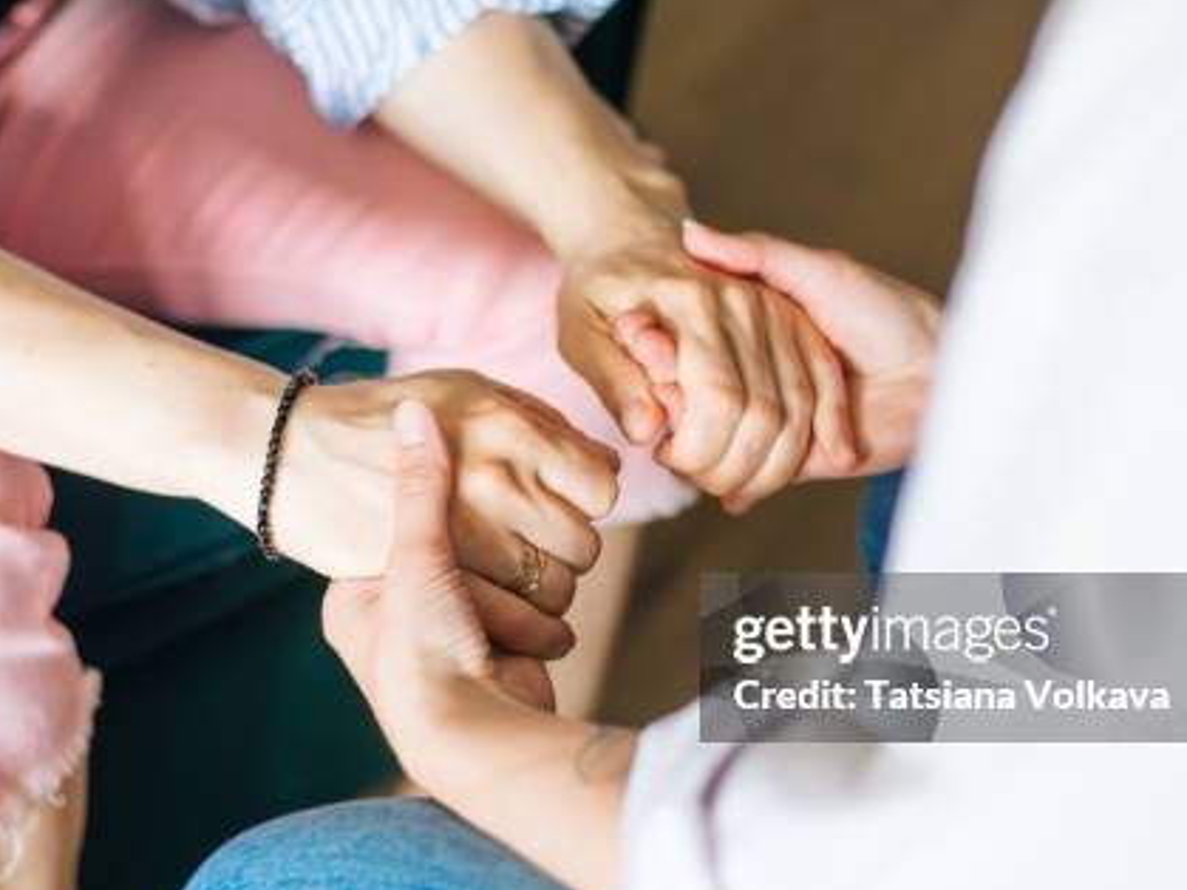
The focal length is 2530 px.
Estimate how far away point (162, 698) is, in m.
0.97
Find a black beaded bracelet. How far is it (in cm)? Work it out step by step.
Location: (276, 454)
Endpoints: (262, 554), (298, 369)
Size in pixels = √((298 − 262)² + (554 − 369)²) = 188 px
Physical size ≈ 6.0 cm
Distance from the camera = focal length × physical size ÷ size in pixels = 2530 × 6.0 ÷ 188 = 80.7 cm
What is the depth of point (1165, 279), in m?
0.58
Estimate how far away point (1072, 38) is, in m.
0.57
